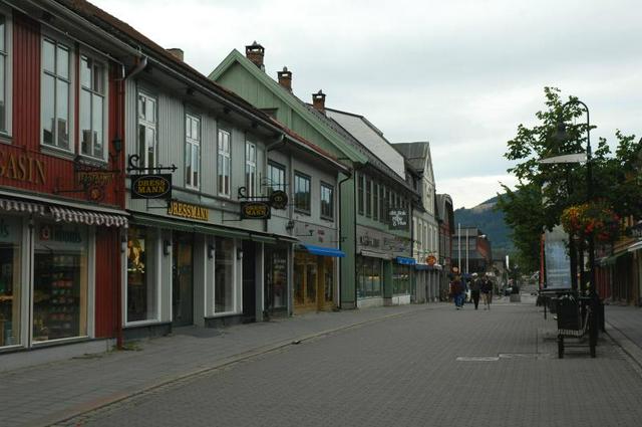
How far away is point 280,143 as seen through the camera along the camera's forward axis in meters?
26.4

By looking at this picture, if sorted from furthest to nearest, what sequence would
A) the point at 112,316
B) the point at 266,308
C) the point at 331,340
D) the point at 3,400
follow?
the point at 266,308 → the point at 331,340 → the point at 112,316 → the point at 3,400

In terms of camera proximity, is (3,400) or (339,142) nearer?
(3,400)

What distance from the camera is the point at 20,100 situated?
1357 centimetres

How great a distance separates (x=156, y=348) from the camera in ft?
55.4

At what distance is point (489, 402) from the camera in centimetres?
1044

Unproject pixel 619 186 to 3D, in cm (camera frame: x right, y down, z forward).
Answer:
(671, -61, 1956)

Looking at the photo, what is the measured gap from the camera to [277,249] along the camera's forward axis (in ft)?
92.2

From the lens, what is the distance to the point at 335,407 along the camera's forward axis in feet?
33.3

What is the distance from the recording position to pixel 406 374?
13367 mm

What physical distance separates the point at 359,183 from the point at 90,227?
23.8 m

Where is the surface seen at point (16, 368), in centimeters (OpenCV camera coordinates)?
(-464, 235, 1326)

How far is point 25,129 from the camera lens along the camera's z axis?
13648mm

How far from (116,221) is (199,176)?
226 inches

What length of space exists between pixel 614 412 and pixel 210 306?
45.1 ft

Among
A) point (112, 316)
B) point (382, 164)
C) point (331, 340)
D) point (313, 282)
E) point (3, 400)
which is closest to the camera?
point (3, 400)

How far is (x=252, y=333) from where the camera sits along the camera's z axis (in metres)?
21.4

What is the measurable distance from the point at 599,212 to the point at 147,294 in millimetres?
9665

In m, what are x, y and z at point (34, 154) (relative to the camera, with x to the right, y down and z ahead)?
(-4.57, -0.94, 13.88)

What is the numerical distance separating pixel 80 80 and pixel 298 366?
6307 millimetres

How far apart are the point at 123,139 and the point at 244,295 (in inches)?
368

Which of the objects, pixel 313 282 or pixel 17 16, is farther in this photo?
pixel 313 282

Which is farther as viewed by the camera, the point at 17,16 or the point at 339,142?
the point at 339,142
